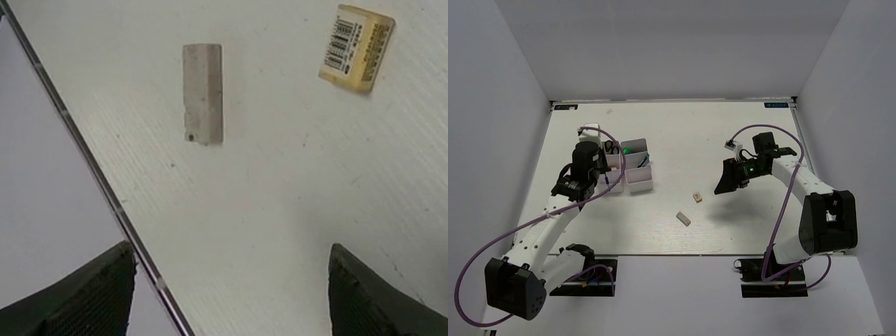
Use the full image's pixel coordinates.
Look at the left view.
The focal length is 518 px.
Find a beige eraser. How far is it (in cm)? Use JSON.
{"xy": [358, 47], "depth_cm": 21.5}
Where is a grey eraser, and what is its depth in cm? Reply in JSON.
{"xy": [203, 92], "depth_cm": 28.3}
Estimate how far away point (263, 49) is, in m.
0.265
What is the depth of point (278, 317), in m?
0.288
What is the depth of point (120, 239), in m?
0.377
